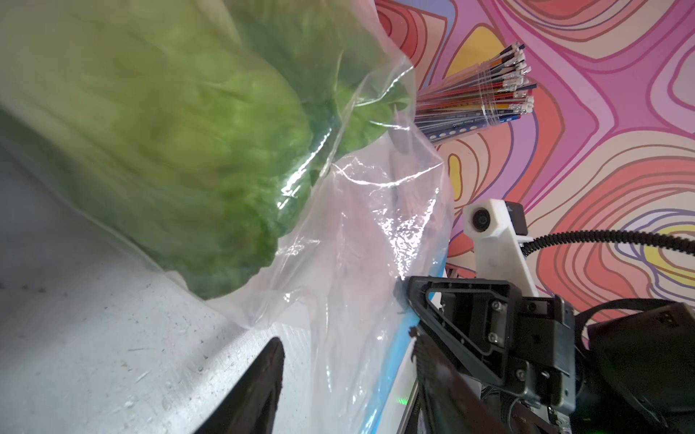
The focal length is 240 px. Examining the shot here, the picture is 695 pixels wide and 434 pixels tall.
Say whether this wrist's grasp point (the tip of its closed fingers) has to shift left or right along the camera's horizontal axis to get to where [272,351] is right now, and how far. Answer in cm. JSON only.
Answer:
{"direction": "left", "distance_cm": 2.6}

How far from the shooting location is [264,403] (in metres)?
0.075

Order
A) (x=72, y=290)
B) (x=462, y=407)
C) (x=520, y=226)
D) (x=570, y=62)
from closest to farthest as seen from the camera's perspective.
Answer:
(x=462, y=407), (x=72, y=290), (x=520, y=226), (x=570, y=62)

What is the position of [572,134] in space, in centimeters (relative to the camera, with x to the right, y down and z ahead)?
(35.8, -11.8, 38.7)

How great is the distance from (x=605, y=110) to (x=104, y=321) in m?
0.589

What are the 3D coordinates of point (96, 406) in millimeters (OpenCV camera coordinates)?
(-120, 86, 116)

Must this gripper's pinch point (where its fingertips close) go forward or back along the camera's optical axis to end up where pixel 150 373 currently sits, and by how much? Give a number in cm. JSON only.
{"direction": "forward", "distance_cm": 3.7}

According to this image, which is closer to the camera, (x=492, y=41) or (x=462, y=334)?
(x=462, y=334)

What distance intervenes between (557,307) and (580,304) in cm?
43.1

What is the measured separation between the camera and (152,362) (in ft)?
0.437

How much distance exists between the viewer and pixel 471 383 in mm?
191

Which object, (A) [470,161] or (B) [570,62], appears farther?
(A) [470,161]

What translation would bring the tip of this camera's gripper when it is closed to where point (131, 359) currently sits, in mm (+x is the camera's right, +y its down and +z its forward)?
(-114, 21, 32)

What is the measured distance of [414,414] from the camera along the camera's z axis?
333 mm

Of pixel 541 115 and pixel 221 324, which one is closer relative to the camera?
pixel 221 324

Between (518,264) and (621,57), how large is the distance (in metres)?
0.356

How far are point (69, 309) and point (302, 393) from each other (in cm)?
16.5

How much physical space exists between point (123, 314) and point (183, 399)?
5.8 centimetres

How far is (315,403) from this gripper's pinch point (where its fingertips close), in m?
0.164

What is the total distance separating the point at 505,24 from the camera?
0.389 meters

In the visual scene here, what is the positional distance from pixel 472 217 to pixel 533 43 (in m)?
0.329

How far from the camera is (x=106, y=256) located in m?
0.123

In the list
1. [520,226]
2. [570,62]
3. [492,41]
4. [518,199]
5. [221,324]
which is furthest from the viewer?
[518,199]

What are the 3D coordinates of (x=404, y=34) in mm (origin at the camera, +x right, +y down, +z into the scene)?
(108, -327, 475)

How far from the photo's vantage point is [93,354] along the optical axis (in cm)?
11.7

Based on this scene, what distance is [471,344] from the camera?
6.69 inches

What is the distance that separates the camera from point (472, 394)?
6.6 centimetres
